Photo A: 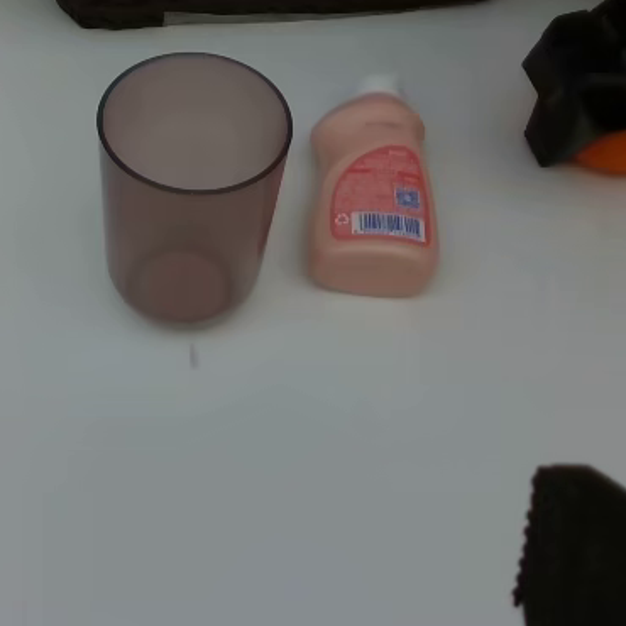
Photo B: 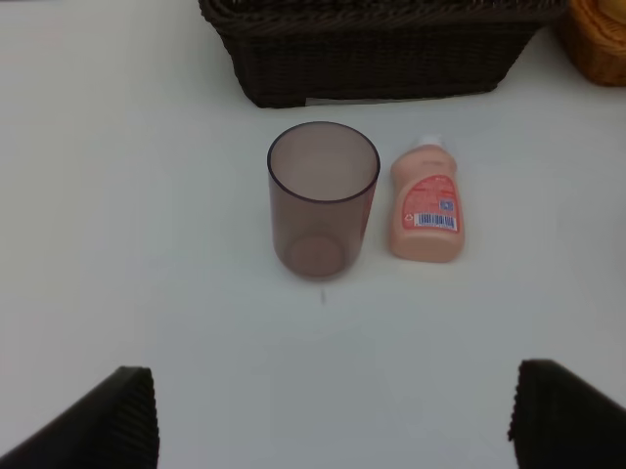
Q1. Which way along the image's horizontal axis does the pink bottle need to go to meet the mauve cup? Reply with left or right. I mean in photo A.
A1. Left.

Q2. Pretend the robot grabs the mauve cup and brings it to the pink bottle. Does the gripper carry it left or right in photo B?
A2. Right.

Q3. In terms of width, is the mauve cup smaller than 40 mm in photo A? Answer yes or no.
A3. No.

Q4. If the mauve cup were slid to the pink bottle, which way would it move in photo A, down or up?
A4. Down.

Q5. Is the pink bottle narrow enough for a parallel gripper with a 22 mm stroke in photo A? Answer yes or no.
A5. No.

